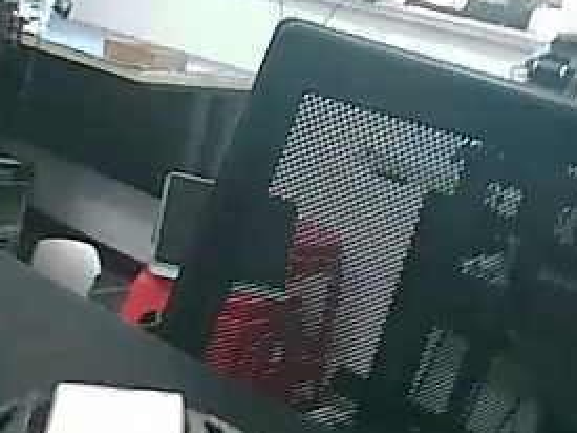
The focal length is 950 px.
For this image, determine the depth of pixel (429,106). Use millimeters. About 609 mm
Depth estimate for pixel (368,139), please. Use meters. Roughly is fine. About 0.63 m
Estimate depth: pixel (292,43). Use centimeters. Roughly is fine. About 63 cm
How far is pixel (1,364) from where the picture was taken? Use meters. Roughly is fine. About 0.45 m
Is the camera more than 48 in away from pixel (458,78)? Nope
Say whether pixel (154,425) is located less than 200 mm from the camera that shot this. Yep
